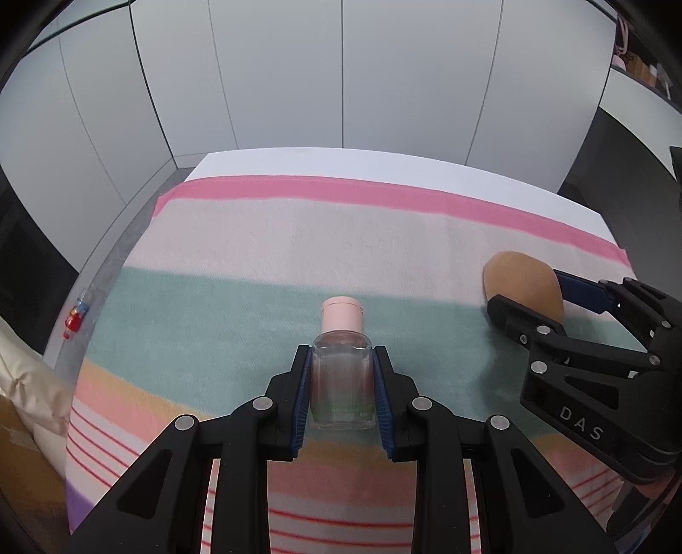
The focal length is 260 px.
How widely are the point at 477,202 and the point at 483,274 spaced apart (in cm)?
8.5

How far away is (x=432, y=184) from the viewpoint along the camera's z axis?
214 millimetres

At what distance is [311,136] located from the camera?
874 mm

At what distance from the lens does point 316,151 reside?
0.797 ft

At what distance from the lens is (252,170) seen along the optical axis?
229mm

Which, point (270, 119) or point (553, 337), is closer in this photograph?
point (553, 337)

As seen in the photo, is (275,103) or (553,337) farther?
(275,103)

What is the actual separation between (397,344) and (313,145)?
97.5 centimetres

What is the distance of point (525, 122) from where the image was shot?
1.916 ft

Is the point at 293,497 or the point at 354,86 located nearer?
the point at 293,497

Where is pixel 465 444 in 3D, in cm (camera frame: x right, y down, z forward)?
(3.7, 4.6, 6.0)

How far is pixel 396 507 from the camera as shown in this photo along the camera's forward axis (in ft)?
0.298

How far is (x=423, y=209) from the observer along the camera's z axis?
0.195m

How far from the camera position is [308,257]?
0.169 metres

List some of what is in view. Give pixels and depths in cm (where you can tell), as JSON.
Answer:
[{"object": "white table", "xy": [341, 164], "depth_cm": 22.9}, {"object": "cream cushion", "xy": [26, 375]}, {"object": "small clear bottle", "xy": [341, 384]}, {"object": "striped cloth", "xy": [256, 247], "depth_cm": 17.4}]

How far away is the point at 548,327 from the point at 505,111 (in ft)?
2.950

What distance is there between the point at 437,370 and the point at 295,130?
3.284 feet

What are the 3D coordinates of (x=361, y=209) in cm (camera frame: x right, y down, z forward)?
(1.7, -5.9, 19.3)
